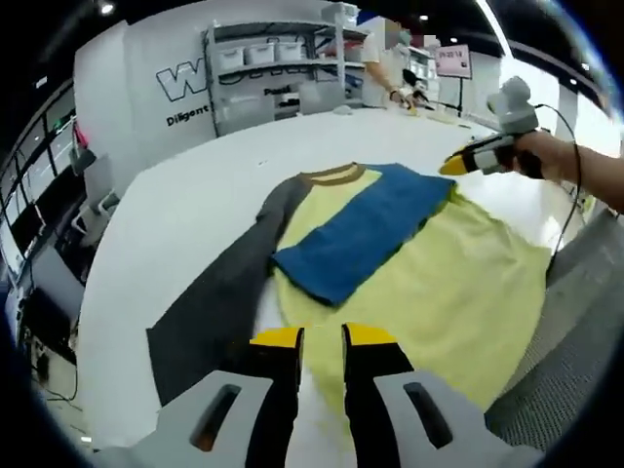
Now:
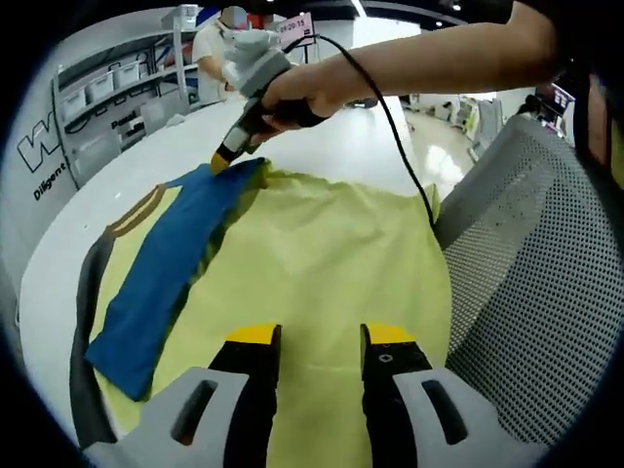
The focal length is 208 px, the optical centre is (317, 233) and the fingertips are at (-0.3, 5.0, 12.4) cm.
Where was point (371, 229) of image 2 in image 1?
[511, 257]
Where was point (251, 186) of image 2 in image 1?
[443, 197]
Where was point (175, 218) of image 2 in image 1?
[385, 194]
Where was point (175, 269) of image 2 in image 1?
[393, 228]
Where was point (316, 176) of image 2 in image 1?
[483, 209]
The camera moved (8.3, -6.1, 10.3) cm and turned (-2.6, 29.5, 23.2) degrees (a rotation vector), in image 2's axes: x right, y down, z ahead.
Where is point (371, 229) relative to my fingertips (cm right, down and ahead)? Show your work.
In image 1: (511, 257)
Lens distortion: too large to triangulate
Depth by eye ~ 19.9 cm
Right of the camera ~ 5.4 cm
Down from the camera ~ -0.4 cm
From the fingertips = (right, down, depth) - fingertips = (5.4, -0.4, 19.9) - (-0.3, 5.0, 12.4) = (5.7, -5.4, 7.5) cm
Between the fingers? no
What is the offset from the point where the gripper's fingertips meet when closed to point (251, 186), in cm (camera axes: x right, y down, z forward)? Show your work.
In image 1: (443, 197)
Lens distortion: too large to triangulate
Depth by eye ~ 24.4 cm
Right of the camera ~ -8.2 cm
Down from the camera ~ -5.8 cm
From the fingertips = (right, down, depth) - fingertips = (-8.2, -5.8, 24.4) - (-0.3, 5.0, 12.4) = (-7.9, -10.8, 12.0) cm
Between the fingers? no
